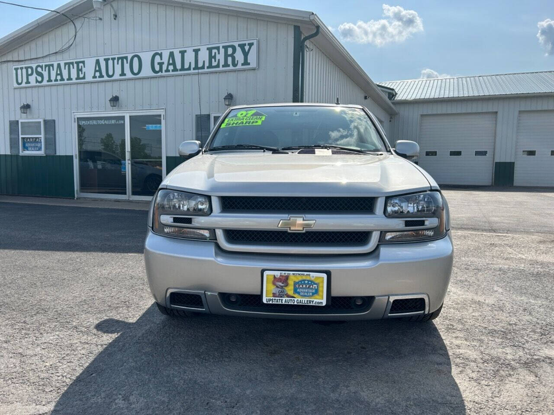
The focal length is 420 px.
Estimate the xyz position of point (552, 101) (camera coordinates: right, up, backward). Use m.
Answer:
(11.59, 4.45, -17.56)

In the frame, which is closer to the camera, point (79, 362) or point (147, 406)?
point (147, 406)

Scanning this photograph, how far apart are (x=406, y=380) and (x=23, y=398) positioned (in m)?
1.93

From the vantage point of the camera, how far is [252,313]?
2289mm

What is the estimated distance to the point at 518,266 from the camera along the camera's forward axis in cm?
459

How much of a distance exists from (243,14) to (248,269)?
8107 millimetres

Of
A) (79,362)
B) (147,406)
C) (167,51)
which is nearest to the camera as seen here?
(147,406)

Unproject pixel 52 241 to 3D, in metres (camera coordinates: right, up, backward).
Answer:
(-3.09, -0.47, -5.75)

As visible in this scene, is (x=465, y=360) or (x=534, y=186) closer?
(x=465, y=360)

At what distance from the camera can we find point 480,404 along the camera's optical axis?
2.00 meters

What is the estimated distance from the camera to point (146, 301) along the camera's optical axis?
3.38m

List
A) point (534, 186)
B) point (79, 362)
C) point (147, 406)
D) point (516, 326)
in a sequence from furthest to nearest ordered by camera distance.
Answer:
1. point (534, 186)
2. point (516, 326)
3. point (79, 362)
4. point (147, 406)

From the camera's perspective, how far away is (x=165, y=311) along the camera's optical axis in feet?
8.74

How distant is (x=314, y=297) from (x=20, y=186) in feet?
41.8

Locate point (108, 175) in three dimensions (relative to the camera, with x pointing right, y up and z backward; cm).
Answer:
(-438, 84, -1090)

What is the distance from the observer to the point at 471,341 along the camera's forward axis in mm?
2680

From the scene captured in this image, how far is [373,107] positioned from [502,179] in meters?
6.72

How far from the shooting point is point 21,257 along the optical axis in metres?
4.88

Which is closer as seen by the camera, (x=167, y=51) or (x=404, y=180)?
(x=404, y=180)

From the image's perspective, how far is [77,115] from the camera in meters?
11.1

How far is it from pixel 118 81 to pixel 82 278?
307 inches

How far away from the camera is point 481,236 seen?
20.5 feet

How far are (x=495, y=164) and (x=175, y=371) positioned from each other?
19.3 m
